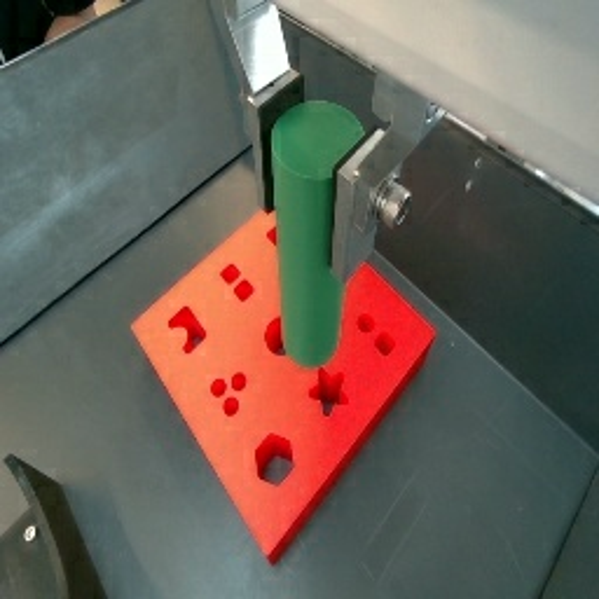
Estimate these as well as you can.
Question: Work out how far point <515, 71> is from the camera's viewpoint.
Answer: Close to 0.062 metres.

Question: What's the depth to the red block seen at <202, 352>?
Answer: The depth is 0.369 metres.

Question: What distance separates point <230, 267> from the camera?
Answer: Close to 0.419 metres.

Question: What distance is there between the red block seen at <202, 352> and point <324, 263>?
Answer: About 0.259 metres, straight-line.

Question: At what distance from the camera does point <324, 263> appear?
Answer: 0.136 metres from the camera.

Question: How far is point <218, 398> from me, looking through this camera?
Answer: 0.346 metres or so.

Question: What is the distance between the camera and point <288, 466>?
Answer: Somewhere near 0.360 metres.

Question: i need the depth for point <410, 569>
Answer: Approximately 0.322 metres.

